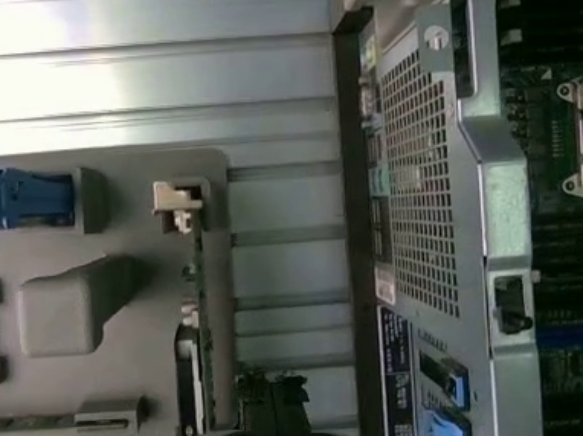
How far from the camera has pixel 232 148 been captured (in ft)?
1.198

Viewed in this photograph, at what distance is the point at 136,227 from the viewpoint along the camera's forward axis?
0.356m

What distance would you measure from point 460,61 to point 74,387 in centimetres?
28.1

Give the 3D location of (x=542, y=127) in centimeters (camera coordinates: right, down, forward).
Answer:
(14.4, -5.2, 36.1)

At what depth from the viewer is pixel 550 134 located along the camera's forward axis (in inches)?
14.37

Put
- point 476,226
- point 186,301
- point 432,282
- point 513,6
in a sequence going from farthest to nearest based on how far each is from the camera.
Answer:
1. point 513,6
2. point 186,301
3. point 432,282
4. point 476,226

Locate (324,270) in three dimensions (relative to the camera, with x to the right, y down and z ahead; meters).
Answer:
(0.019, 0.032, 0.371)

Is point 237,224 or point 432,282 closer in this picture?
point 432,282

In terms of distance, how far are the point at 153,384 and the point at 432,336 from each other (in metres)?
0.178

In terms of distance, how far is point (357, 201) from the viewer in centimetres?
35.7

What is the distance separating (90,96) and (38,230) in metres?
0.091

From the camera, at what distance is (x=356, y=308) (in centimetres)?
35.9

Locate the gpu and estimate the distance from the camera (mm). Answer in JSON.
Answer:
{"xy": [194, 308], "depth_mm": 286}

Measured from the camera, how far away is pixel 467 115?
0.223 m

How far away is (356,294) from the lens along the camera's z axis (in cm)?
35.9

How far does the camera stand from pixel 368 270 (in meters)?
0.358

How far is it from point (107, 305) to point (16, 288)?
0.121 meters

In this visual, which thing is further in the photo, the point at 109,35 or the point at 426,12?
the point at 109,35
